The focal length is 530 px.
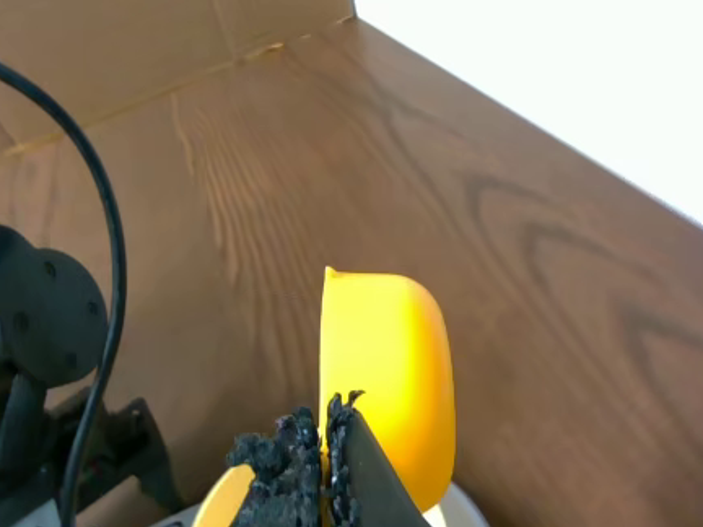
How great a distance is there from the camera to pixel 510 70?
56.7cm

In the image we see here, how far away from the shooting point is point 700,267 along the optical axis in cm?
39.5

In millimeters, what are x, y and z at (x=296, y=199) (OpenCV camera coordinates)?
(-58, -67, 552)

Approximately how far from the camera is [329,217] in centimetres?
52.1

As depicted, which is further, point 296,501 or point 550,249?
point 550,249

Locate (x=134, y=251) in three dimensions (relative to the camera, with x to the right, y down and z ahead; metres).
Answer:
(-0.232, -0.013, 0.545)

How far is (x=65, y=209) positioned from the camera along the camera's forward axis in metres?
0.638

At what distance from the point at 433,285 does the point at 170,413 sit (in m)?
0.229

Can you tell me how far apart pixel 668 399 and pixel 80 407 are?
0.350m

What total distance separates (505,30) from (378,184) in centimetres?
19.9

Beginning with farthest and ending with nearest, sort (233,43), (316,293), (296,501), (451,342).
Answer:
(233,43) > (316,293) > (451,342) > (296,501)

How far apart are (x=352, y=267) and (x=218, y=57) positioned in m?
0.540

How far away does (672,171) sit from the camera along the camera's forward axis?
42.5 cm

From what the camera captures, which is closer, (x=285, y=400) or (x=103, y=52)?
(x=285, y=400)

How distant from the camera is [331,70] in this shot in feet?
2.498

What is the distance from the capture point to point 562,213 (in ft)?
1.514

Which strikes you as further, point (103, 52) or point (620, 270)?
point (103, 52)

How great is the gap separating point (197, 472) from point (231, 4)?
706mm

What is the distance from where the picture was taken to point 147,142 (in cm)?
72.4

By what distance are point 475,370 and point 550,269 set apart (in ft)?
0.358

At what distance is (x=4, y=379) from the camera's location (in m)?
0.189

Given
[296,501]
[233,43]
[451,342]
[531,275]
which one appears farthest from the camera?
[233,43]

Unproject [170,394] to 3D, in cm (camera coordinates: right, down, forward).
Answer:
(-14.2, 10.3, 40.2)
